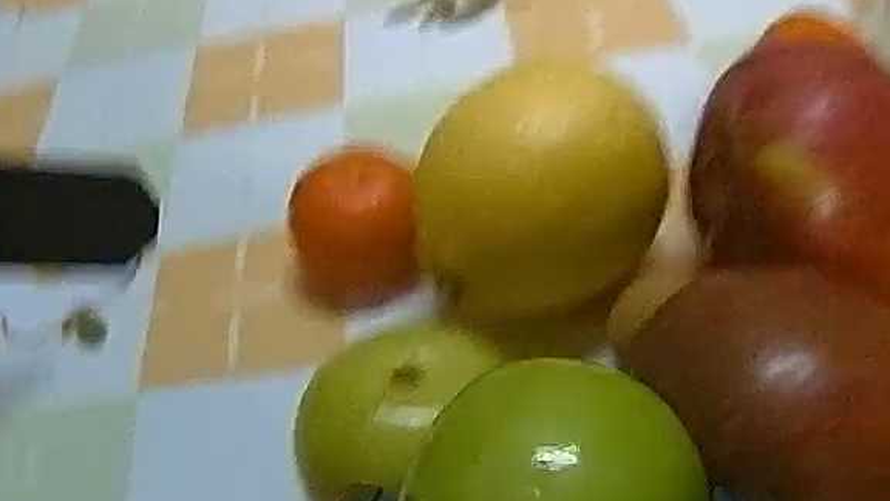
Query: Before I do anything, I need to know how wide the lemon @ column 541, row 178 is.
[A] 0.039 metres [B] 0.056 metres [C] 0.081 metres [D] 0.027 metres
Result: [B]
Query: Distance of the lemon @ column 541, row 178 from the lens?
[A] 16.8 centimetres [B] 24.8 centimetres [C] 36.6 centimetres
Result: [B]
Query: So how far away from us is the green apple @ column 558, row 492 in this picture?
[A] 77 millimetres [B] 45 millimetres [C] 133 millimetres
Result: [C]
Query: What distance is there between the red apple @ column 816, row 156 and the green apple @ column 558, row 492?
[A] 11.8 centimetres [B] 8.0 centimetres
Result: [A]
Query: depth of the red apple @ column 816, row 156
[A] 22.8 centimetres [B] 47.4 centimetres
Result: [A]
